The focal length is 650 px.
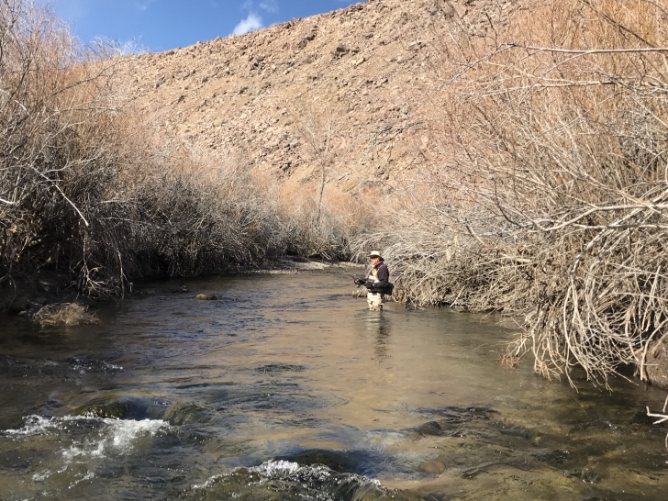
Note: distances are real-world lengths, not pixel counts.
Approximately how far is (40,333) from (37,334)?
95 millimetres

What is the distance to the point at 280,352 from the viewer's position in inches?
362

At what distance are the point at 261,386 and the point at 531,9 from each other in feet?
22.1

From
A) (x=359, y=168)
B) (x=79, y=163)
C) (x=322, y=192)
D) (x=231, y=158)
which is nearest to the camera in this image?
(x=79, y=163)

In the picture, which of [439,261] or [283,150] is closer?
[439,261]

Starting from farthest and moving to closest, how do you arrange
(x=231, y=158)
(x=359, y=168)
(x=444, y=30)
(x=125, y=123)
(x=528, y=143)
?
(x=359, y=168) → (x=231, y=158) → (x=125, y=123) → (x=444, y=30) → (x=528, y=143)

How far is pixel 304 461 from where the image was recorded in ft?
16.5

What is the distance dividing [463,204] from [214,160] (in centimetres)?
1413

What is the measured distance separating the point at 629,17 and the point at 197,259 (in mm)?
15246

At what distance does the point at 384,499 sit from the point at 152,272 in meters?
15.4

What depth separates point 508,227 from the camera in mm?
8206

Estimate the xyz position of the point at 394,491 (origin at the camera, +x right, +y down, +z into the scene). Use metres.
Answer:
(0.41, 1.66, 4.53)

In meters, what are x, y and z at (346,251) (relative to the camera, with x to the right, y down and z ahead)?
(0.52, 0.05, 27.75)

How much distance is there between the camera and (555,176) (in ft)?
23.1

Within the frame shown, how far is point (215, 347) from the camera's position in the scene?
9.50m

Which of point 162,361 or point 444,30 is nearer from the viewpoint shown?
point 162,361

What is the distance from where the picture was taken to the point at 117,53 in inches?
538

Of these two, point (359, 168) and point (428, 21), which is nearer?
point (428, 21)

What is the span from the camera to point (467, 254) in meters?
12.0

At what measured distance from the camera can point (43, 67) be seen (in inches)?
475

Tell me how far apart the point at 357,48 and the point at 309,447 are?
52.9 meters

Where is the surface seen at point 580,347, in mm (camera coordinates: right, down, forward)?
(2485, 976, 6675)

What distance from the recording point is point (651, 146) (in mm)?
6077
